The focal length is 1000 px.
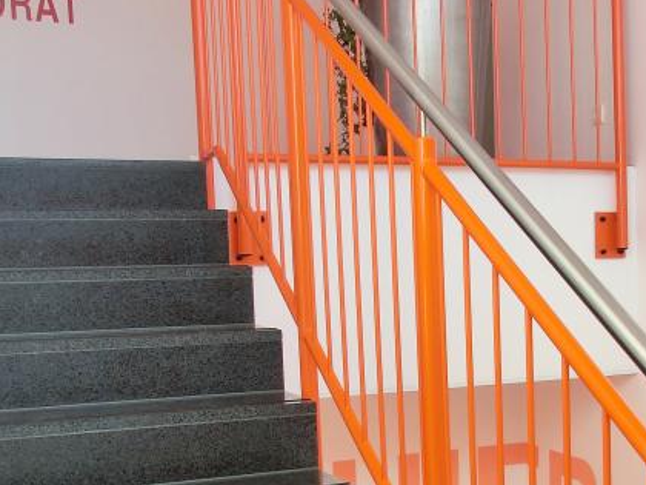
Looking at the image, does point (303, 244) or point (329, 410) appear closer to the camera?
point (303, 244)

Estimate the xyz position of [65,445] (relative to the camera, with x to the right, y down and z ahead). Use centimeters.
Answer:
(-55, 44, 227)

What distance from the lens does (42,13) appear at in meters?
4.99

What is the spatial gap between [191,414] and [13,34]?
315 centimetres

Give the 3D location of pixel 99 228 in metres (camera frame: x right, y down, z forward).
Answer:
(-0.59, -0.04, 2.81)

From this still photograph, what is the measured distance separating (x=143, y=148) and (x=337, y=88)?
1006 mm

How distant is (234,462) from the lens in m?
2.35

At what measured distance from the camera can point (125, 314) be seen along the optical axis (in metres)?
2.67

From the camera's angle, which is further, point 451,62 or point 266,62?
point 451,62

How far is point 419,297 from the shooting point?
6.01ft

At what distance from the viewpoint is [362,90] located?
2.07 m

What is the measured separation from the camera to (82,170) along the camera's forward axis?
3.02 m

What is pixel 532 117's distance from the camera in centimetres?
478

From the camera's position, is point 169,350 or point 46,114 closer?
point 169,350

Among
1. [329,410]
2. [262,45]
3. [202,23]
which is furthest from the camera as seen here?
[329,410]

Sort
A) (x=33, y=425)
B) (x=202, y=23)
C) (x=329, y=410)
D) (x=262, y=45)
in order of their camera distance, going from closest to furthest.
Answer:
(x=33, y=425), (x=262, y=45), (x=202, y=23), (x=329, y=410)

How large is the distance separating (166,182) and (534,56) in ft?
7.59

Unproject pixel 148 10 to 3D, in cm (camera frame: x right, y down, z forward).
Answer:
(-84, -114, 515)

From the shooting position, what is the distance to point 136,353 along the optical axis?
8.19 feet

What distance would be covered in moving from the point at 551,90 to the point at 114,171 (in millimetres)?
2284

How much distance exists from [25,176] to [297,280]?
3.15 ft

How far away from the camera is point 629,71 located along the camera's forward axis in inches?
152

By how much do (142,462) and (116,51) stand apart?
10.5ft
